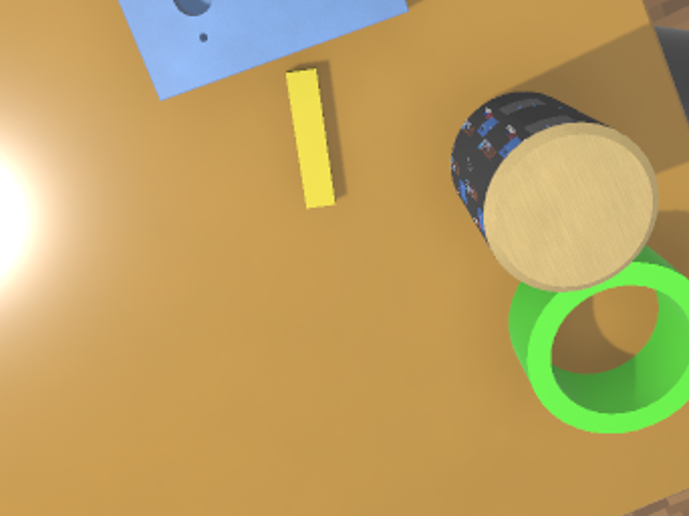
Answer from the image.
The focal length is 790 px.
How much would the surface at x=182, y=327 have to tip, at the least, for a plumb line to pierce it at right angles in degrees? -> 0
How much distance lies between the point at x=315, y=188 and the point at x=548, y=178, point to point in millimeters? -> 143
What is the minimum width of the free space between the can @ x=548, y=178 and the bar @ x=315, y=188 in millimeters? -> 65
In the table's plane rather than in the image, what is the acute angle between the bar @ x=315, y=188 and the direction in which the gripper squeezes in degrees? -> 84
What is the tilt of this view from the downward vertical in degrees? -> 19
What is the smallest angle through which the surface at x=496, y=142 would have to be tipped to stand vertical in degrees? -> 0
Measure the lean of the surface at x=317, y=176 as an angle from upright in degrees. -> 90
